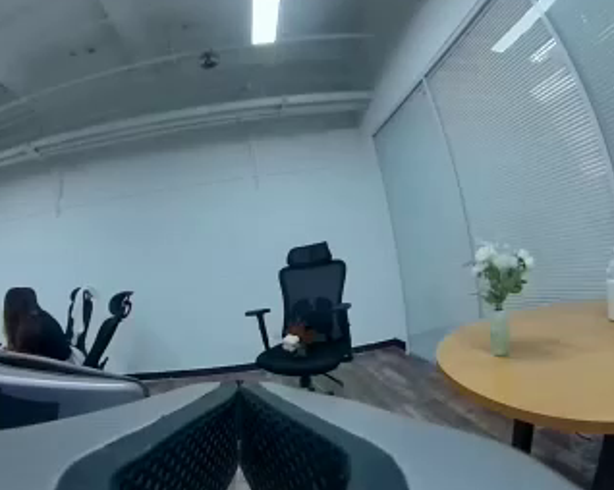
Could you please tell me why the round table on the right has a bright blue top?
The round table's top is actually a light wood or yellowish-brown colour, not bright blue.
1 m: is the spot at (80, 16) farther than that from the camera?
yes
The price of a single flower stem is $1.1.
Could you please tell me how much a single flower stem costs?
It costs $1.1.
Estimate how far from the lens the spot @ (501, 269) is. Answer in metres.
0.75 m
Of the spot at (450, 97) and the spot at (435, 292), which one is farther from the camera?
the spot at (435, 292)
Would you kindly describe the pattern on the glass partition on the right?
The glass partition shows a pattern of fine horizontal lines, like closed blinds.
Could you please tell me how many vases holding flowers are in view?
One vase.
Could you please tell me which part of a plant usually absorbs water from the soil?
The roots usually absorb water from the soil.
